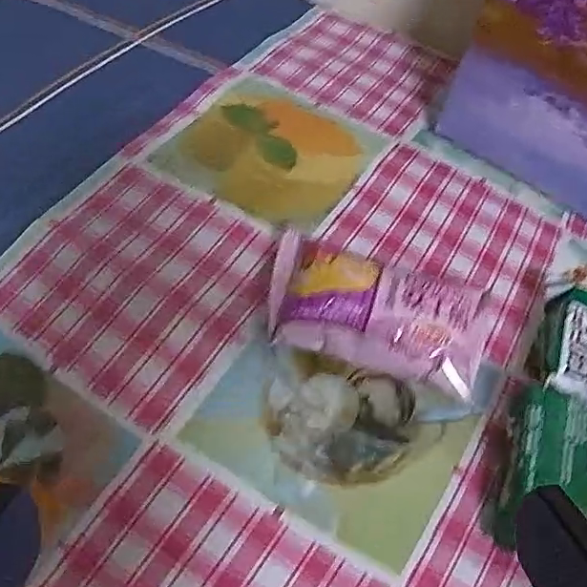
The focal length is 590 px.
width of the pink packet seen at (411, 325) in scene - 4.8 cm
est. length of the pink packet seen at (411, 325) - 10.4 cm
